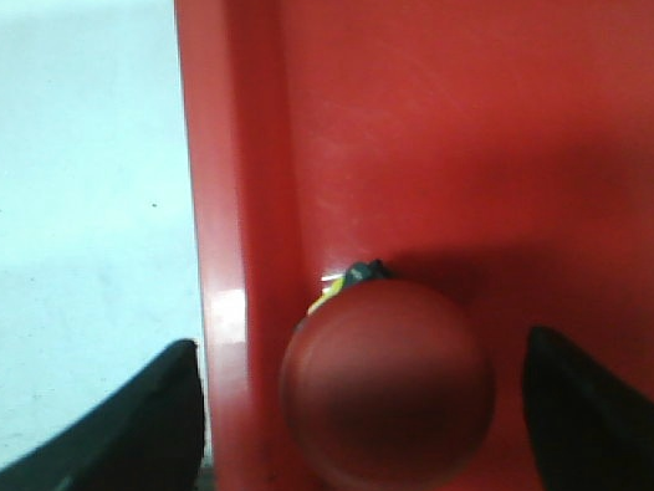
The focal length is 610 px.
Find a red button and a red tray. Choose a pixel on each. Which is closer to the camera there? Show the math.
Red button: at (387, 392), depth ≈ 10.9 cm
Red tray: at (525, 117), depth ≈ 18.4 cm
Comparison: 10.9 < 18.4
Answer: red button
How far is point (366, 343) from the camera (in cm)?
11.0
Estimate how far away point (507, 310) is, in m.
0.182
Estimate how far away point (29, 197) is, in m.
0.193
